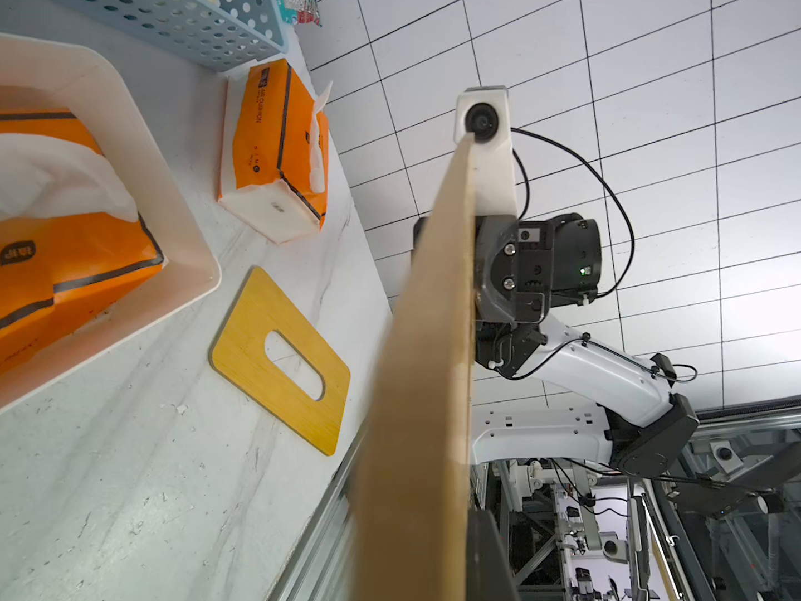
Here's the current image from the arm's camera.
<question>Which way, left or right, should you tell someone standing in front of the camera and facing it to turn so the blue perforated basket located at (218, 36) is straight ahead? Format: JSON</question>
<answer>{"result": "right"}</answer>
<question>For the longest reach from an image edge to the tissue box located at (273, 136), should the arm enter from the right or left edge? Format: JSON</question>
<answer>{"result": "right"}</answer>
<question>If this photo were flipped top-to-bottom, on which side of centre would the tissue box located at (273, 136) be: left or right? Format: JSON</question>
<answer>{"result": "left"}</answer>
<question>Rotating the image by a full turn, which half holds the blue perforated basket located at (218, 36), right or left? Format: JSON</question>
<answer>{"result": "left"}</answer>
